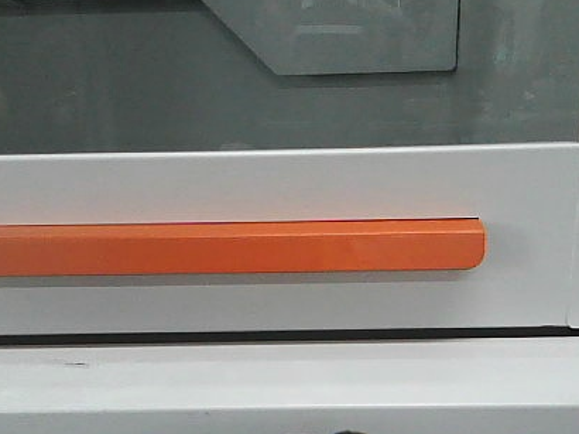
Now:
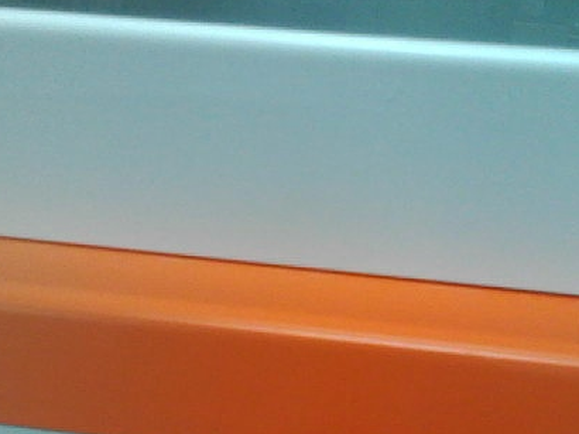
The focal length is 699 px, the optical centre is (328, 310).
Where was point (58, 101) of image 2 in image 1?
[158, 165]
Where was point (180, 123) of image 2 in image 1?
[198, 168]
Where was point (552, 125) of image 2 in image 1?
[313, 159]
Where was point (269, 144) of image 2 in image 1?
[228, 172]
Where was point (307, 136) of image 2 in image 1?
[239, 168]
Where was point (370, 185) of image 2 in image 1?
[261, 182]
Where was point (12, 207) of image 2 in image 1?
[142, 201]
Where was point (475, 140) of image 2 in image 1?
[291, 165]
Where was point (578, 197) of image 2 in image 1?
[324, 179]
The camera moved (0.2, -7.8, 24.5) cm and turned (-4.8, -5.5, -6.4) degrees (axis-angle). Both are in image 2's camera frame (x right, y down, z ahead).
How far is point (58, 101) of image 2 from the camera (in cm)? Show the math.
In image 1: (158, 165)
Lens distortion: small
Corrected for the turn = (158, 165) rotated by (4.8, 5.5, 6.4) degrees = (245, 91)
Disparity in x = 245 - 58 = 187 px
Pixels from centre = 245 - 328 = -83 px
Depth = (focal length * move right - pixels from centre * move ahead) / disparity = (699 * 0.2 - (-83) * 24.5) / 187 = (139.8 - (-2033.5)) / 187 = 2173.3 / 187 = 11.6 cm
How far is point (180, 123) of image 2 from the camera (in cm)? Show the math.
In image 1: (198, 168)
Lens distortion: small
Corrected for the turn = (198, 168) rotated by (4.8, 5.5, 6.4) degrees = (284, 98)
Disparity in x = 284 - 180 = 104 px
Pixels from centre = 284 - 328 = -44 px
Depth = (focal length * move right - pixels from centre * move ahead) / disparity = (699 * 0.2 - (-44) * 24.5) / 104 = (139.8 - (-1078)) / 104 = 1217.8 / 104 = 11.7 cm
